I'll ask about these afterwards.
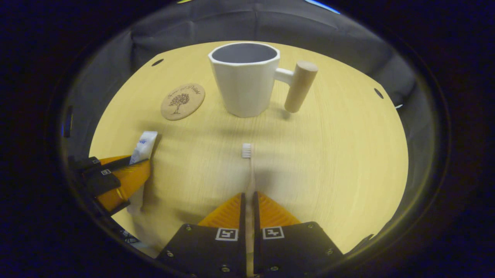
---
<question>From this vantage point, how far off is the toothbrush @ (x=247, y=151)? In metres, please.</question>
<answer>~0.166 m</answer>
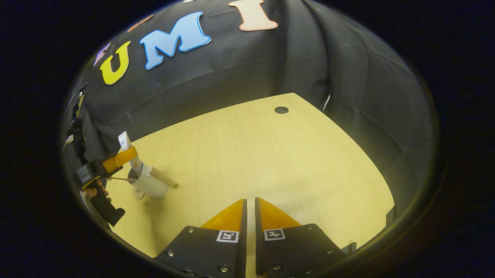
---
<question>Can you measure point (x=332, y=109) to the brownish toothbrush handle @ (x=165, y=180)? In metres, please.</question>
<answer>~0.774 m</answer>
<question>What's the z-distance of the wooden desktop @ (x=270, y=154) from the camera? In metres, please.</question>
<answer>~0.322 m</answer>
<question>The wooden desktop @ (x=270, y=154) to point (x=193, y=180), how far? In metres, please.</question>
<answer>~0.228 m</answer>
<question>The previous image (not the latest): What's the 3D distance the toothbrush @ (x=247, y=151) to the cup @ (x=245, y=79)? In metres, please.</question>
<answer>~0.102 m</answer>
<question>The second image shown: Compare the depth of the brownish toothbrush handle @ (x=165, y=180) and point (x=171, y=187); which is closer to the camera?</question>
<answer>the brownish toothbrush handle @ (x=165, y=180)</answer>
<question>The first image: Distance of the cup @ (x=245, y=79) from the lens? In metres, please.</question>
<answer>~0.108 m</answer>
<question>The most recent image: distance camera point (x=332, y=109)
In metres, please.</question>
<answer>~0.522 m</answer>
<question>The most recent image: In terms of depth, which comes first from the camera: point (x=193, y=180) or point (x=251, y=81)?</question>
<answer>point (x=193, y=180)</answer>
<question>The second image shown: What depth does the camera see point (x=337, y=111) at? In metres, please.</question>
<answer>~0.487 m</answer>
